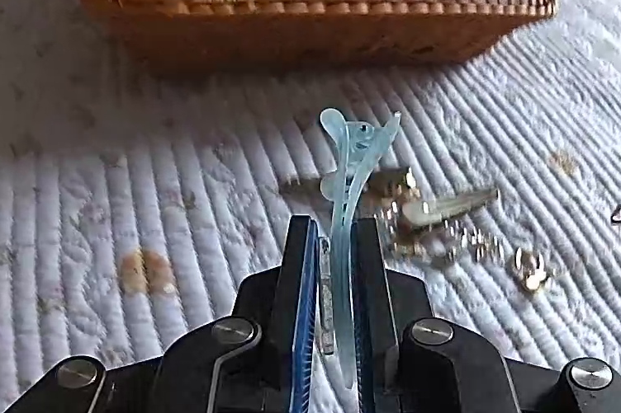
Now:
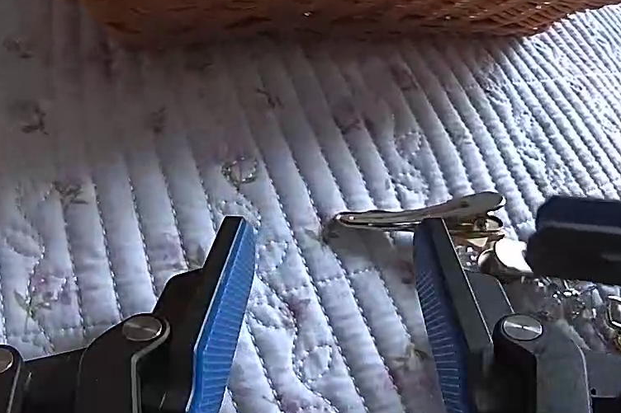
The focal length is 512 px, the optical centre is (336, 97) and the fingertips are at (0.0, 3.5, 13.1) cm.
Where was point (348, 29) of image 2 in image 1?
[312, 59]
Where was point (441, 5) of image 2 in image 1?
[384, 37]
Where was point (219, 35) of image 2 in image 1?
[215, 66]
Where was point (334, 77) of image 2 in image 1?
[298, 93]
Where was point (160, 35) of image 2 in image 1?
[173, 66]
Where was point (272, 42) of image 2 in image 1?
[253, 70]
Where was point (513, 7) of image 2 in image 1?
[447, 37]
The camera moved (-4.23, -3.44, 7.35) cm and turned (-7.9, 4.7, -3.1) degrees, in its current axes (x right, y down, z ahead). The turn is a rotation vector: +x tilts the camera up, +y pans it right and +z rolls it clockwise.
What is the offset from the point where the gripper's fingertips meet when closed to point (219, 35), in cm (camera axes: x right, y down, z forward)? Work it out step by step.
Same point in image 1: (215, 66)
Lens distortion: small
Without the rotation = (215, 66) rotated by (7.9, -4.7, 3.1) degrees = (171, -16)
Parallax in y = -16 − 35 = -51 px
Pixels from centre = -16 − 97 = -113 px
Depth = (focal length × move down − pixels from centre × move ahead) ÷ parallax = (512 × (-3.44) − (-113) × 7.35) ÷ (-51) = (-1761.28 − (-830.55)) ÷ (-51) = -930.73 ÷ (-51) = 18.2 cm
Right of the camera = (x − centre x) × depth ÷ focal length = (219 − 336) × 18.2 ÷ 512 = -4.2 cm
Down from the camera = (y − centre y) × depth ÷ focal length = (35 − 97) × 18.2 ÷ 512 = -2.2 cm
From the fingertips = (right, down, depth) − fingertips = (-4.2, -2.2, 18.2) − (0.0, 3.5, 13.1) = (-4.2, -5.7, 5.1) cm
If I closed now, would that point be between the fingertips? no
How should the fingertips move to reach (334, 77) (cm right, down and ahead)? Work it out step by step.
Same point in image 1: (298, 93)
Lens distortion: small
Without the rotation = (298, 93) rotated by (7.9, -4.7, 3.1) degrees = (257, 18)
Parallax in x = 257 − 334 = -77 px
Pixels from centre = 257 − 336 = -79 px
Depth = (focal length × move right − pixels from centre × move ahead) ÷ parallax = (512 × (-4.23) − (-79) × 7.35) ÷ (-77) = (-2165.76 − (-580.65)) ÷ (-77) = -1585.11 ÷ (-77) = 20.6 cm
Right of the camera = (x − centre x) × depth ÷ focal length = (334 − 336) × 20.6 ÷ 512 = -0.1 cm
Down from the camera = (y − centre y) × depth ÷ focal length = (77 − 97) × 20.6 ÷ 512 = -0.8 cm
From the fingertips = (right, down, depth) − fingertips = (-0.1, -0.8, 20.6) − (0.0, 3.5, 13.1) = (-0.1, -4.3, 7.5) cm
If I closed now, would that point be between the fingertips? no
